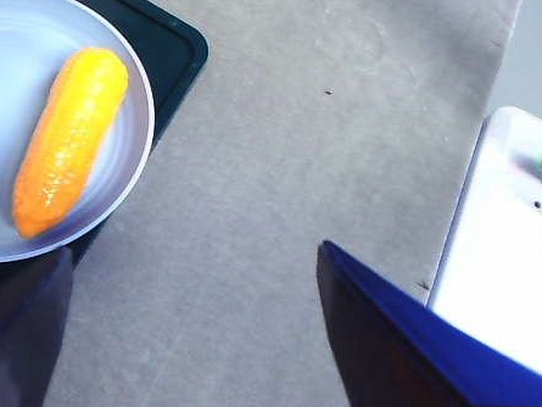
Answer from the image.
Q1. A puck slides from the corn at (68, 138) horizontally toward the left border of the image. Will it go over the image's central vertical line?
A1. No.

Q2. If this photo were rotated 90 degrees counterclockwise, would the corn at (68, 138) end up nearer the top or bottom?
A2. Bottom.

